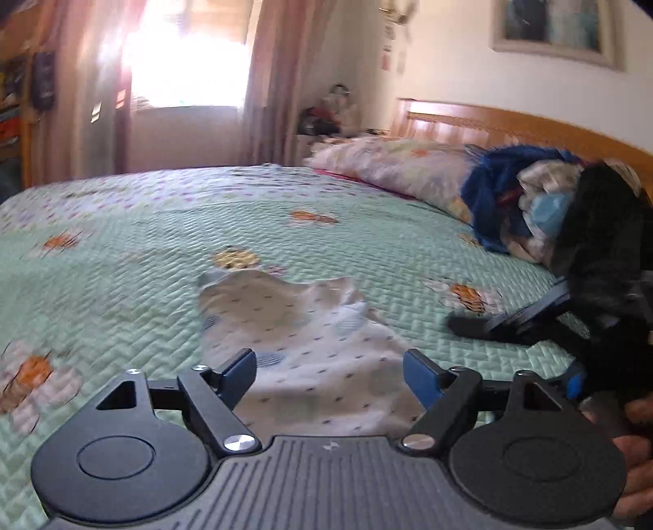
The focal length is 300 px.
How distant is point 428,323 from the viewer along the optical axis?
0.363m

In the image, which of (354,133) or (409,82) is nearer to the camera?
(409,82)

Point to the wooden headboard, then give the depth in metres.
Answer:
(509, 126), 1.147 metres

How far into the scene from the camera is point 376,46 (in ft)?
6.097

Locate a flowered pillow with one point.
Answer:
[391, 167]

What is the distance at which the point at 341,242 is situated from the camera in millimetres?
585

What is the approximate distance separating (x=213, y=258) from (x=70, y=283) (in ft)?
0.778

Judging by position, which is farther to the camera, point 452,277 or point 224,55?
point 224,55

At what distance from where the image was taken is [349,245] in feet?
1.895

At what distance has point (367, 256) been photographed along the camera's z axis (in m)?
0.534

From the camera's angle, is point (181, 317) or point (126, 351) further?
point (181, 317)

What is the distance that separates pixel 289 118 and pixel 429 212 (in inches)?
67.99

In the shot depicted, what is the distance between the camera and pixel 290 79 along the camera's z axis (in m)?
2.024

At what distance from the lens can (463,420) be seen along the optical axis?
0.239ft

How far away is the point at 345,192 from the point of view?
1058mm

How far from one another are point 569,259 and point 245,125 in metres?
2.274

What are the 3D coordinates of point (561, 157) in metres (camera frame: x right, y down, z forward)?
(0.721, -0.388, 0.689)

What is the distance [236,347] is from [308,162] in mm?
1606

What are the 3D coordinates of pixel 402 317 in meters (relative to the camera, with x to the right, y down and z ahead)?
(0.089, 0.044, 0.368)

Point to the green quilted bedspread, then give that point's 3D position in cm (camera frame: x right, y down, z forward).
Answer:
(122, 285), at (-28.2, 0.5, 34.4)
